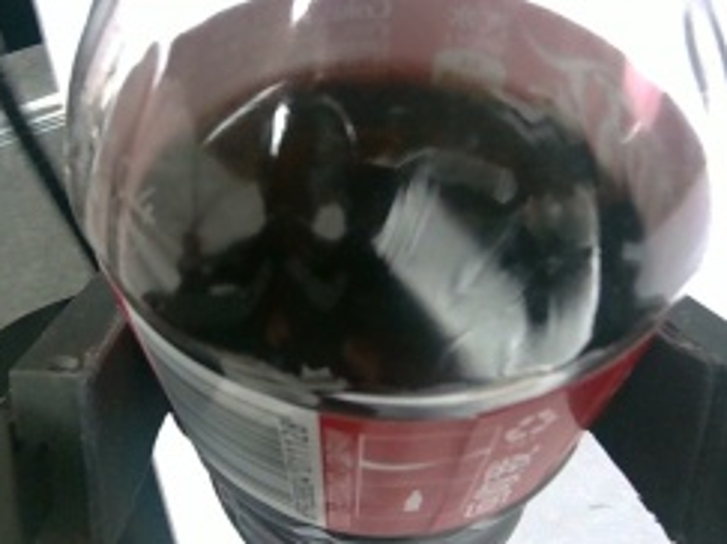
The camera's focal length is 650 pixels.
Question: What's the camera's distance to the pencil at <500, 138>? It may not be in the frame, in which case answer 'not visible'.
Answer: not visible

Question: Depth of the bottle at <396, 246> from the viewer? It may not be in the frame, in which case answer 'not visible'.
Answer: 58 millimetres

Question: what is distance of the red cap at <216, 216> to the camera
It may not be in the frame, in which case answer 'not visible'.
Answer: not visible

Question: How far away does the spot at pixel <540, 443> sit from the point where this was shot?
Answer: 67 millimetres

